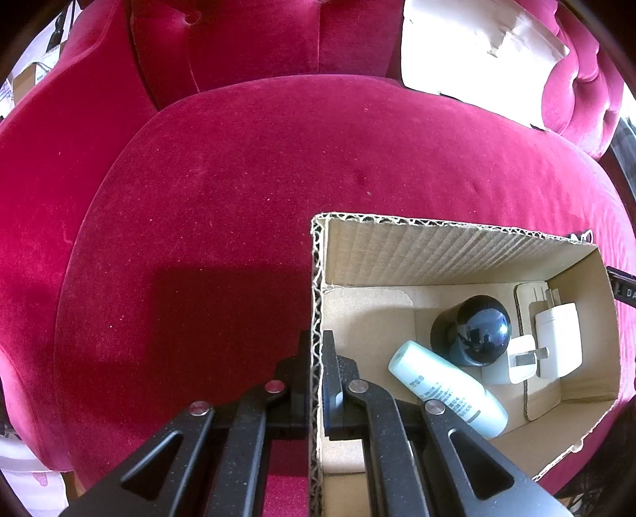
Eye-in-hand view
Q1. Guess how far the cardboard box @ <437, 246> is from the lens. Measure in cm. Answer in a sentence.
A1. I'd say 11.7cm.

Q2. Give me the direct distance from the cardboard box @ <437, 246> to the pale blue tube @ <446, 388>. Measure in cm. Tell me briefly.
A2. approx 7.9cm

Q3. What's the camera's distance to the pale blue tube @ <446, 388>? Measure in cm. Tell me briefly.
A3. Roughly 11.1cm from the viewpoint.

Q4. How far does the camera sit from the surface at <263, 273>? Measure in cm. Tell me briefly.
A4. 16.6cm.

